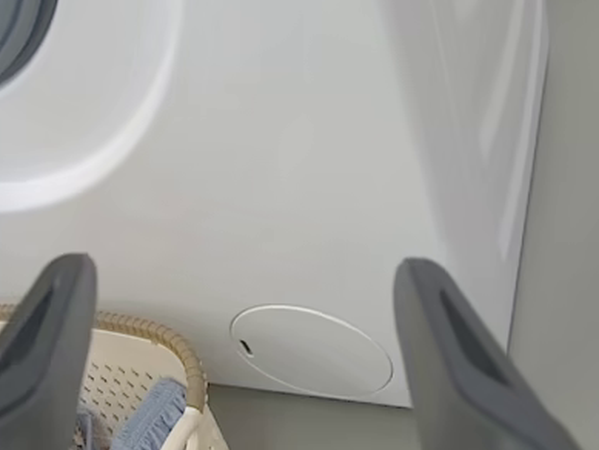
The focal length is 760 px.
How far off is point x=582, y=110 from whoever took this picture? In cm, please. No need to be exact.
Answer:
Approximately 69 cm.
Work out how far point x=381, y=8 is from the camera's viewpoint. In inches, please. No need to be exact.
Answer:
Approximately 11 in.
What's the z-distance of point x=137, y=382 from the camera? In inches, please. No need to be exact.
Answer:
Approximately 21 in.
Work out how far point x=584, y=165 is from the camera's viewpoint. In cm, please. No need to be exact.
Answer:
Approximately 64 cm.
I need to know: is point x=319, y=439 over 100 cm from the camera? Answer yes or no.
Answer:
No.
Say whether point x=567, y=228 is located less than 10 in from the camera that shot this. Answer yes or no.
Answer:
No.
